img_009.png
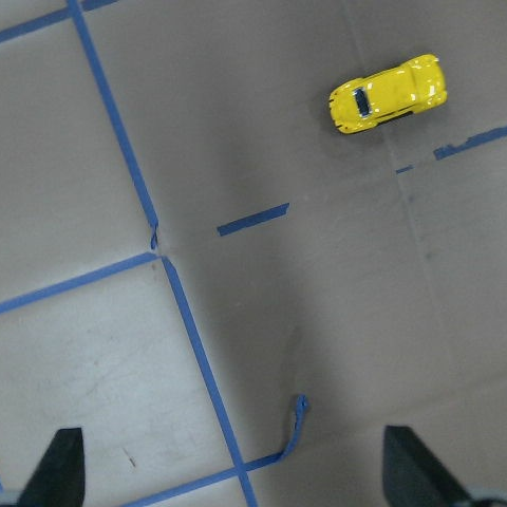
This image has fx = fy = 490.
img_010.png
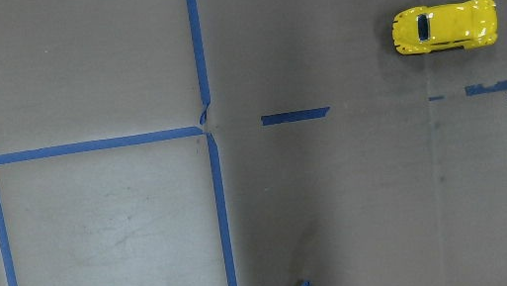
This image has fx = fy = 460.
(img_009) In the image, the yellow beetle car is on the right.
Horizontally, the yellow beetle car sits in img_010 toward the right.
